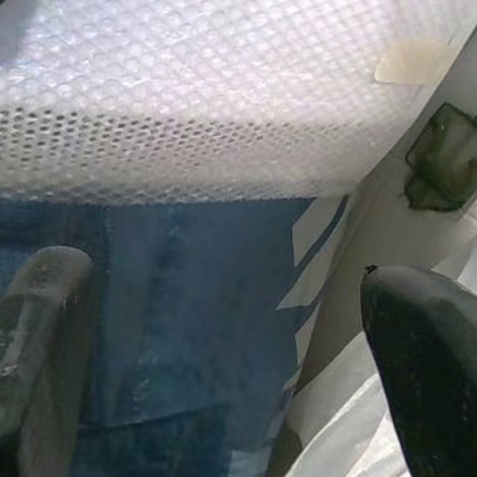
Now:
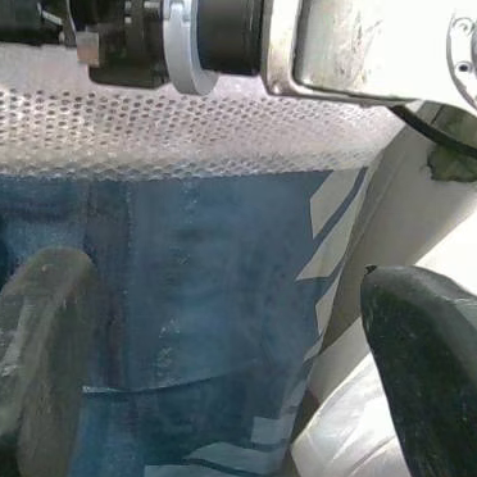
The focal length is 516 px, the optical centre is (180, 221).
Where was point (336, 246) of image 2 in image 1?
[318, 275]
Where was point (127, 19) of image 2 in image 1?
moved
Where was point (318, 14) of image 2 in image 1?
moved
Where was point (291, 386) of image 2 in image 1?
[270, 418]
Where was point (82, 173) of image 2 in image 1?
[61, 197]
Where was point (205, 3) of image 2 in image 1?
moved
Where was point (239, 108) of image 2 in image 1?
[226, 132]
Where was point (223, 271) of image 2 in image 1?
[203, 299]
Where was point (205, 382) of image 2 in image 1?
[182, 416]
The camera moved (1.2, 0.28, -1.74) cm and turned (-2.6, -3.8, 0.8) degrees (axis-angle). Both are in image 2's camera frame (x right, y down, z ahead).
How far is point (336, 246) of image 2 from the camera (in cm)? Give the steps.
Match in image 1: (318, 275)
Lens distortion: small
Without the rotation = (318, 275) rotated by (2.6, 3.8, -0.8) degrees = (355, 250)
Parallax in x = 355 - 336 = 19 px
Pixels from centre = 355 - 180 = 175 px
Depth = (focal length · move right - pixels from centre · move ahead) / parallax = (516 · 1.2 - 175 · (-1.74)) / 19 = (619.2 - (-304.5)) / 19 = 923.7 / 19 = 48.6 cm
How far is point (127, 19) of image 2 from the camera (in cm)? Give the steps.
Match in image 1: it moved, so can't triangulate
Depth by eye ≈ 17.7 cm
